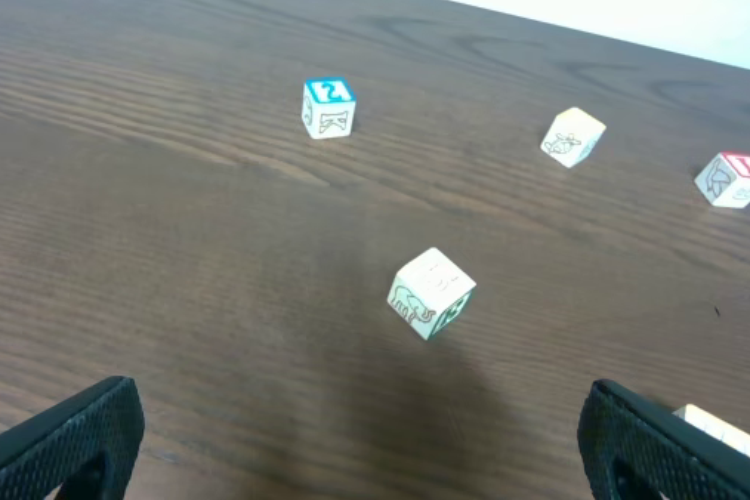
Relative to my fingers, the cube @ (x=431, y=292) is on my right.
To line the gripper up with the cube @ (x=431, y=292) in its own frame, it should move 1.4 in to the right and 2.2 in down.
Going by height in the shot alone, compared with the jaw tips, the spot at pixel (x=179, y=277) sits higher.
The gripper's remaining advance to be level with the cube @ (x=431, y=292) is 5.0 in.
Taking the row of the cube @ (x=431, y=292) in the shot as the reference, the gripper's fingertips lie below it.
